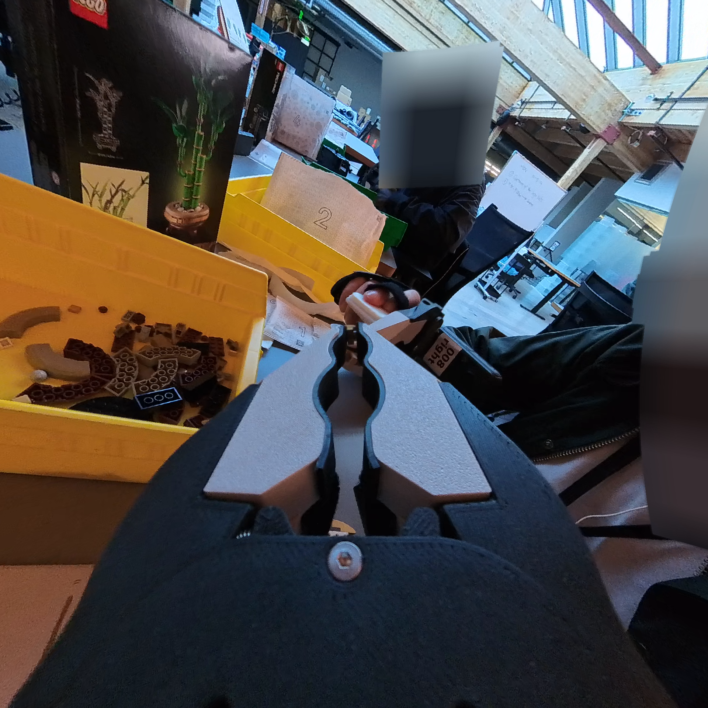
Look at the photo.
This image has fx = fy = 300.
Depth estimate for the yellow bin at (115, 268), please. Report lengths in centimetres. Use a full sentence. Relative to the camera, the yellow bin at (115, 268) sits at a depth of 30.2 centimetres.
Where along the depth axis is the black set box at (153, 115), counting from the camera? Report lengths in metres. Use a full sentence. The black set box at (153, 115) has a depth from the camera of 0.305 metres.
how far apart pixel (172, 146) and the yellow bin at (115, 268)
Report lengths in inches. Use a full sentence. Measured in 3D, the distance from pixel (172, 146) to the yellow bin at (115, 268) is 6.2 inches.
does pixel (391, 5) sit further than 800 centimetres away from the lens no
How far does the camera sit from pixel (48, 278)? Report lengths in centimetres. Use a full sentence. The distance between the lens and pixel (48, 278) is 29.7 centimetres.
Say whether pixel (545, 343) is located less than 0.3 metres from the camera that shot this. no
